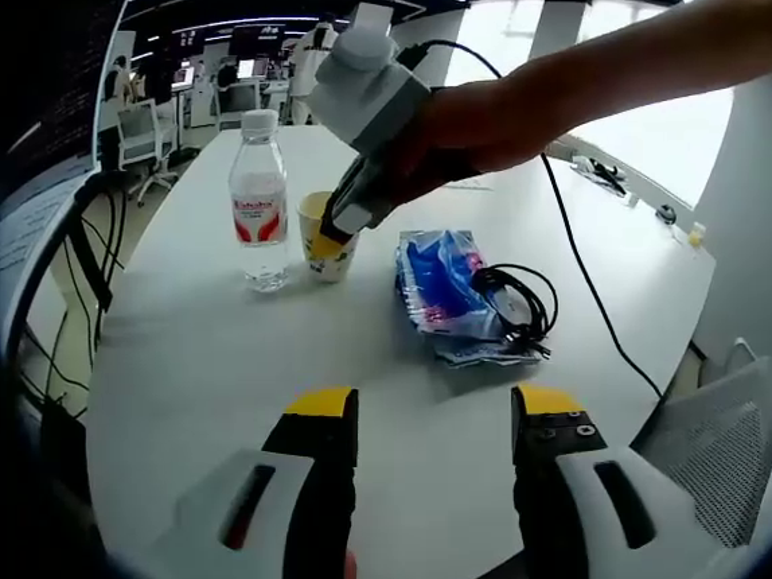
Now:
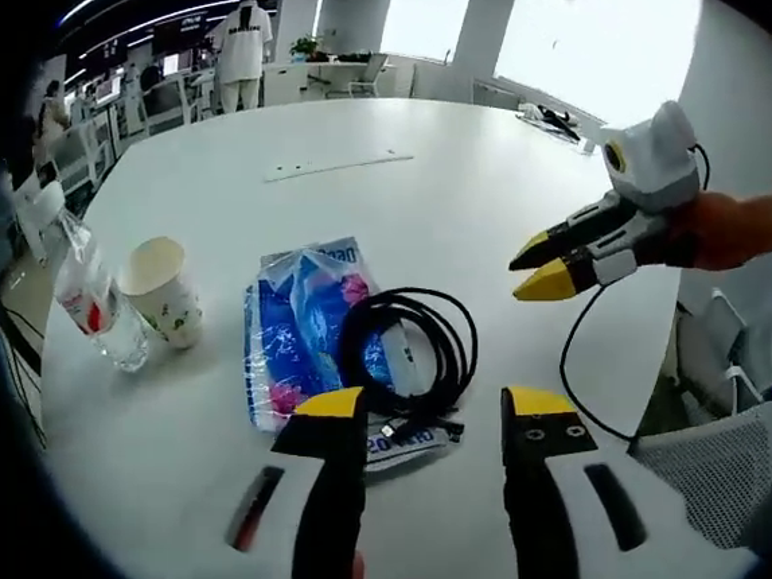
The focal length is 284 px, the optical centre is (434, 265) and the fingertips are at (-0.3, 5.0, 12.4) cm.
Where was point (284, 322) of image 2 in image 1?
[429, 271]
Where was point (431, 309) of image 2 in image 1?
[524, 282]
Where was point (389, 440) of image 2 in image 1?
[502, 351]
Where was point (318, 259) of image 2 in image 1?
[455, 236]
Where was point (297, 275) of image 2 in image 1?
[443, 241]
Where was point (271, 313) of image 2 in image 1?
[417, 264]
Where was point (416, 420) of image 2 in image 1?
[519, 342]
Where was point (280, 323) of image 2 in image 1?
[425, 272]
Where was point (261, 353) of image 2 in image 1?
[414, 286]
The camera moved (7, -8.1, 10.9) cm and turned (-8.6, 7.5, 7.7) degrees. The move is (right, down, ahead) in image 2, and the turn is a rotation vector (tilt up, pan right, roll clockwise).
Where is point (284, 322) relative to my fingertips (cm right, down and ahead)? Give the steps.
Same point in image 1: (429, 271)
Lens distortion: too large to triangulate
Estimated depth ≈ 19.5 cm
Right of the camera ≈ -11.7 cm
Down from the camera ≈ 4.4 cm
Offset = (right, down, depth) - fingertips = (-11.7, 4.4, 19.5) - (-0.3, 5.0, 12.4) = (-11.4, -0.6, 7.1) cm
If I closed now, would that point be between the fingertips? no
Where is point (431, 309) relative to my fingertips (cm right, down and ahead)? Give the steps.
Same point in image 1: (524, 282)
Lens distortion: small
Without the rotation = (524, 282) rotated by (8.6, -7.5, -7.7) degrees = (483, 230)
Disparity in y = 230 - 309 = -79 px
Pixels from centre = 230 - 265 = -35 px
Depth = (focal length * move down - pixels from centre * move ahead) / disparity = (284 * (-8.1) - (-35) * 10.9) / (-79) = (-2300.4 - (-381.5)) / (-79) = -1918.9 / (-79) = 24.3 cm
Right of the camera = (x - centre x) * depth / focal length = (431 - 434) * 24.3 / 284 = -0.3 cm
Down from the camera = (y - centre y) * depth / focal length = (309 - 265) * 24.3 / 284 = 3.8 cm
Offset = (right, down, depth) - fingertips = (-0.3, 3.8, 24.3) - (-0.3, 5.0, 12.4) = (0.0, -1.2, 11.9) cm
If I closed now, would that point be between the fingertips? no
